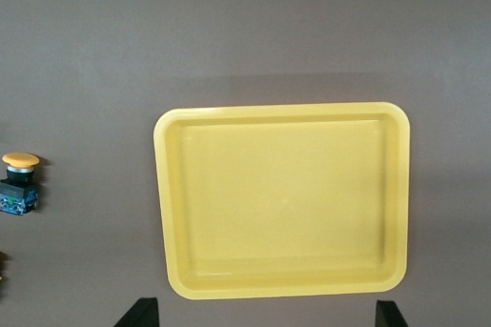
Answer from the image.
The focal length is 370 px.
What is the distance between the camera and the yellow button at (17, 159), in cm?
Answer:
48 centimetres.
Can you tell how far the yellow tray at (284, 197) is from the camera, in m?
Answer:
0.52 metres.
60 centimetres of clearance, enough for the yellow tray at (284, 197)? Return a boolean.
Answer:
True
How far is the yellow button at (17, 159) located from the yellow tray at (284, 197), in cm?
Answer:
36 centimetres.
